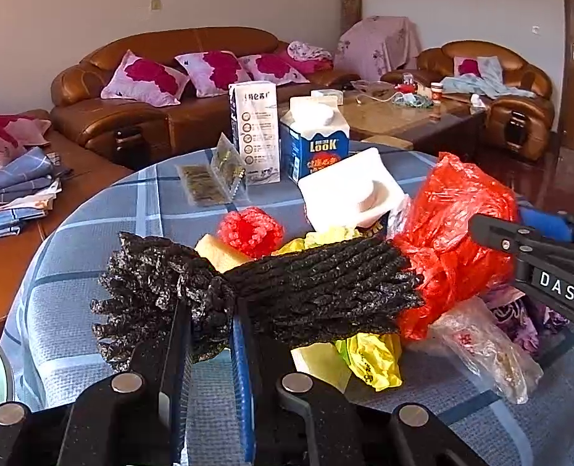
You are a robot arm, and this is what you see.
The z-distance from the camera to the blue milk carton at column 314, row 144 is 46.7 cm.
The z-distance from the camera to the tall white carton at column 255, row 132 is 46.1 cm.
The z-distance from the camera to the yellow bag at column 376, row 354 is 19.0 cm.
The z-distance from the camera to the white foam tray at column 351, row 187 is 27.0 cm.
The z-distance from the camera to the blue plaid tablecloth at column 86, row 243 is 33.9 cm.
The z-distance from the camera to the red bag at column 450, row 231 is 21.8 cm.
